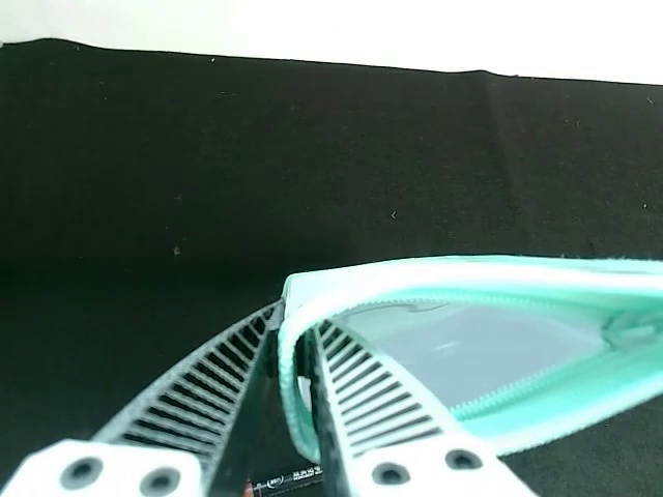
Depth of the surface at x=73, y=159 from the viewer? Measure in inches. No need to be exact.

Somewhere near 14in.

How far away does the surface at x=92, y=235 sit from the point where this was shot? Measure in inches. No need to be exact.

I'd say 13in.

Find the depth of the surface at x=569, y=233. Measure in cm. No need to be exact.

Roughly 42cm.

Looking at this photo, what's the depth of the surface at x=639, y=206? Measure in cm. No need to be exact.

Depth: 44cm.

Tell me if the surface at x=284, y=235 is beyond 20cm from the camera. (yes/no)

yes

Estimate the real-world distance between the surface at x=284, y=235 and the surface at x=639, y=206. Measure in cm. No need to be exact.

I get 34cm.

